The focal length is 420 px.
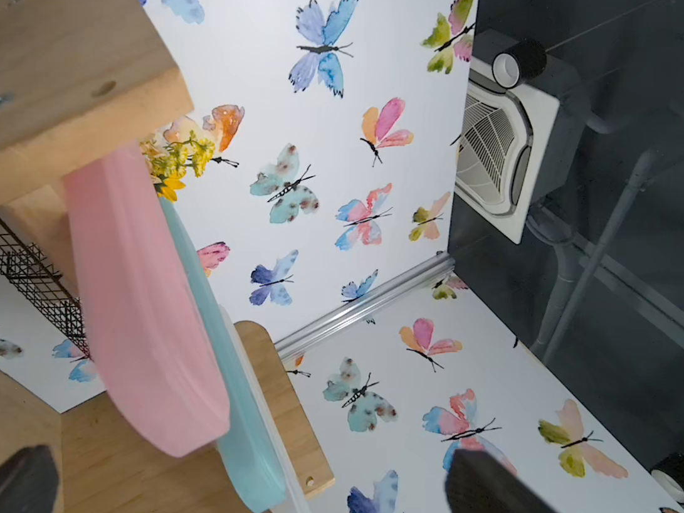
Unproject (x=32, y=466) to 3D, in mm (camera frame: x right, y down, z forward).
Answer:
(-66, 43, 81)

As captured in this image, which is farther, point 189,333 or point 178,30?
point 178,30

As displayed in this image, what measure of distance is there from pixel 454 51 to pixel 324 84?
21.8 cm

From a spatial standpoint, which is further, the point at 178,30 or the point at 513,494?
the point at 178,30

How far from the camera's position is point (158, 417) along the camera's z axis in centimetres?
11.5

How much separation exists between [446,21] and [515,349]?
0.592 meters

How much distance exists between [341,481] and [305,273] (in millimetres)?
357

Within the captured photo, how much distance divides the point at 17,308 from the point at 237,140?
0.415 meters

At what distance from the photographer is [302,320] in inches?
36.71

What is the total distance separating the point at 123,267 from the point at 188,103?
0.051 m

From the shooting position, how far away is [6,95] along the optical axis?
122 millimetres

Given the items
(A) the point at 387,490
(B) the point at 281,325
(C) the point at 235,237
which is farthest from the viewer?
(B) the point at 281,325

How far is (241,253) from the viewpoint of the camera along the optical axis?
0.727 meters

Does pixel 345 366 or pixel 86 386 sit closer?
pixel 86 386

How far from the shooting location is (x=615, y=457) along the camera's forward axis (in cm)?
81.0

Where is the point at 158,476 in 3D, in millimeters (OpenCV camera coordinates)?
(-189, 212, 416)

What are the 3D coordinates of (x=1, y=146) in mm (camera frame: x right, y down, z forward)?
(-96, -29, 101)

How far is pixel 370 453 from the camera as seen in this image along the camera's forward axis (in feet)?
2.722

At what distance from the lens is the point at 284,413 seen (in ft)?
1.458

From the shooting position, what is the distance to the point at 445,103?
74.4 centimetres

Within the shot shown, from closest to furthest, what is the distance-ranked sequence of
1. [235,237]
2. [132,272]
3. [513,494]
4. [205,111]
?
[513,494], [132,272], [205,111], [235,237]

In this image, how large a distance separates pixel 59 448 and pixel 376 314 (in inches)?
27.18

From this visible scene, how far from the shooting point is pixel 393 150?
75.2cm
